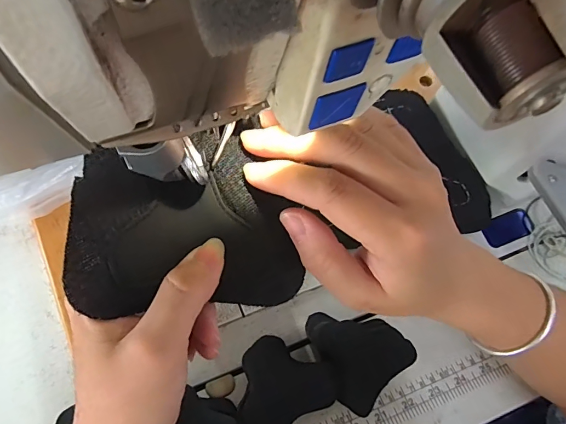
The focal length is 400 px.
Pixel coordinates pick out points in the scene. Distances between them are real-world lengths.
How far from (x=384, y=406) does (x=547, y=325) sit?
146 millimetres

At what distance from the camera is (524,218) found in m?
0.42

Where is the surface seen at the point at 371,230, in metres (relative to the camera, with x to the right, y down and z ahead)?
(0.036, 0.009, 0.166)

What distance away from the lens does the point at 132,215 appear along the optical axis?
173mm

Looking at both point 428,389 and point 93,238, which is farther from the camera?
point 428,389

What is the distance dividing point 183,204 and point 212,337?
6.4 cm

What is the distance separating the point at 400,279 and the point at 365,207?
0.129ft

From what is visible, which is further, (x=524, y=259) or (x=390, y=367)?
(x=524, y=259)

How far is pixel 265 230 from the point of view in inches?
7.59

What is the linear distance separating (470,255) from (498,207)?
0.770 feet

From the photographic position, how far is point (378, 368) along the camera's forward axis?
30.6 centimetres

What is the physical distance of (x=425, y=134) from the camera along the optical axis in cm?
40.7

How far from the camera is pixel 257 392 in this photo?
0.28m

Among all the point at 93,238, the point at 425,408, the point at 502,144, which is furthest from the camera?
the point at 502,144

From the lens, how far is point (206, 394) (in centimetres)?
32.1

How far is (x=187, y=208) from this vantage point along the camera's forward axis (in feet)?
0.61

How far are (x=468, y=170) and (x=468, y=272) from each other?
0.21 meters

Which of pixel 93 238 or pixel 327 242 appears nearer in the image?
pixel 93 238

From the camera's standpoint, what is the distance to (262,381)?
28.5 centimetres

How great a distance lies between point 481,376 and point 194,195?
0.30 metres

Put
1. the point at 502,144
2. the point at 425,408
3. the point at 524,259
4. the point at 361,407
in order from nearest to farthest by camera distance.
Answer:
the point at 361,407, the point at 425,408, the point at 502,144, the point at 524,259

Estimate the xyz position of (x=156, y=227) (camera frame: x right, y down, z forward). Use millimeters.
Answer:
(-56, 8, 178)

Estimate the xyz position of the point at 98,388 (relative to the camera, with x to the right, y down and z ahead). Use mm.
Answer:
(-73, 71, 151)
